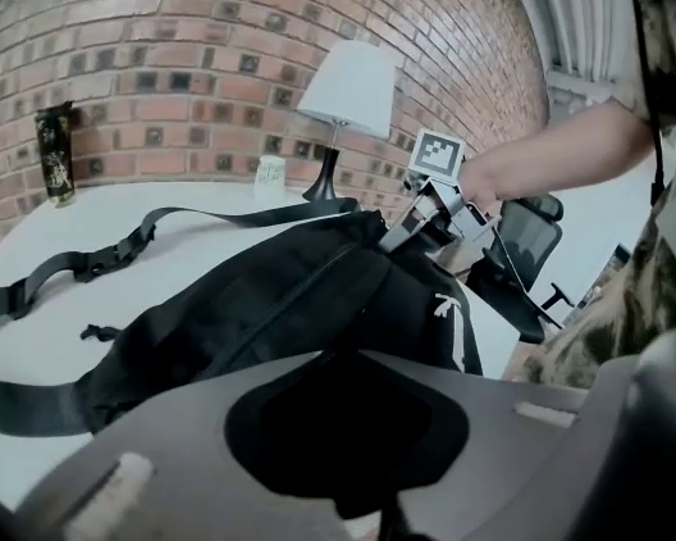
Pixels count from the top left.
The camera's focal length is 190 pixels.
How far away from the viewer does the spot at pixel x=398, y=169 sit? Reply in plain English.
Looks like 26.7 in.
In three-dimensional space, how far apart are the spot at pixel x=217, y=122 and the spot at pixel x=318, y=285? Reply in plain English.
It's about 18.1 in.
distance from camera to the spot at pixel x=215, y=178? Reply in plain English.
It's 15.6 in away.
